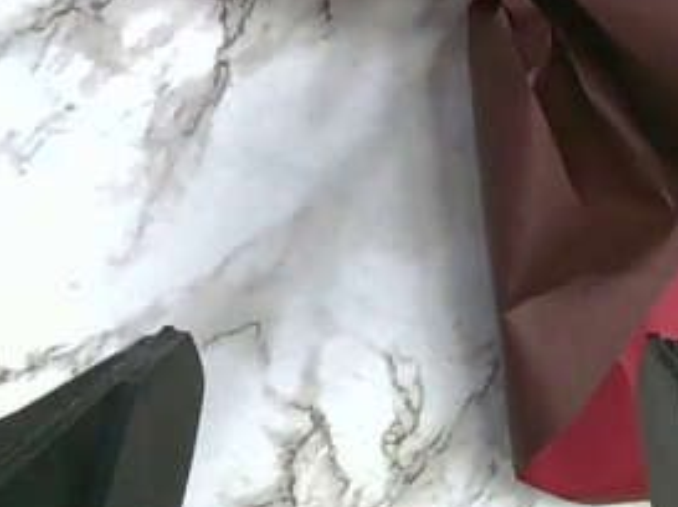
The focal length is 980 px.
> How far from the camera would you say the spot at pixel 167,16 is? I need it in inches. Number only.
9.8
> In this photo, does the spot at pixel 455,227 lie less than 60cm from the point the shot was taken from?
yes
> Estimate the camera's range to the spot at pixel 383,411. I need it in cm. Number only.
26.0
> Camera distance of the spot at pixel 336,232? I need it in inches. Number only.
10.1
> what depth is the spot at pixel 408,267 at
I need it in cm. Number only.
25.9
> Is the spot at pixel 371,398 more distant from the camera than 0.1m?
yes
